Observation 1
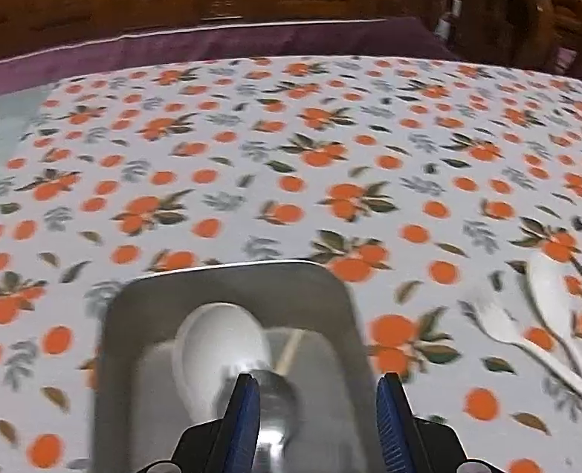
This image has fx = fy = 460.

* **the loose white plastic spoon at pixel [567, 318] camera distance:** 27.0 centimetres
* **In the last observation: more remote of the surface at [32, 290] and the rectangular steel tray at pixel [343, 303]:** The surface at [32, 290]
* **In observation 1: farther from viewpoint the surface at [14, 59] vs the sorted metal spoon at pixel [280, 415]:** The surface at [14, 59]
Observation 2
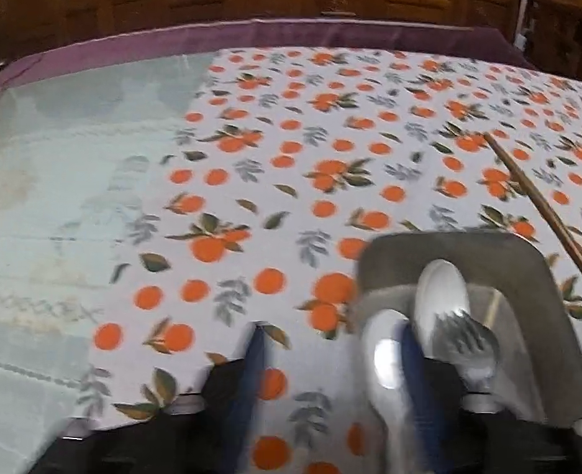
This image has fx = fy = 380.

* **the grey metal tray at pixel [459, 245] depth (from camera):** 22.0 centimetres
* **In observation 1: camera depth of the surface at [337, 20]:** 111.9 centimetres
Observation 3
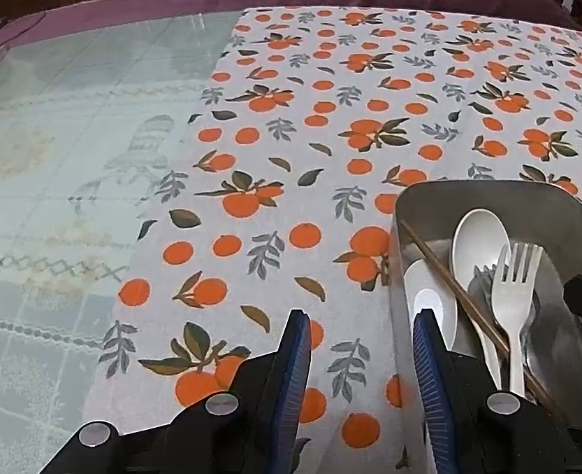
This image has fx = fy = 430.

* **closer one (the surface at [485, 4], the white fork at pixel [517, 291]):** The white fork at pixel [517, 291]
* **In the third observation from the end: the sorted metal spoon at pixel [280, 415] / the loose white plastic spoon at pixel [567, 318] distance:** 20.7 centimetres
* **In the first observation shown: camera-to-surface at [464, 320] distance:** 27.1 centimetres
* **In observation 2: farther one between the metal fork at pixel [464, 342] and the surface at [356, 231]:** The surface at [356, 231]
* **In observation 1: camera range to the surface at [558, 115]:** 52.0 centimetres
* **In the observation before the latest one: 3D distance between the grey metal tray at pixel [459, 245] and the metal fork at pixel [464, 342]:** 6.0 centimetres
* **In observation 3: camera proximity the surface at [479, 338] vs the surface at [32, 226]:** The surface at [479, 338]
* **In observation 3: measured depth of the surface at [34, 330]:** 26.4 centimetres
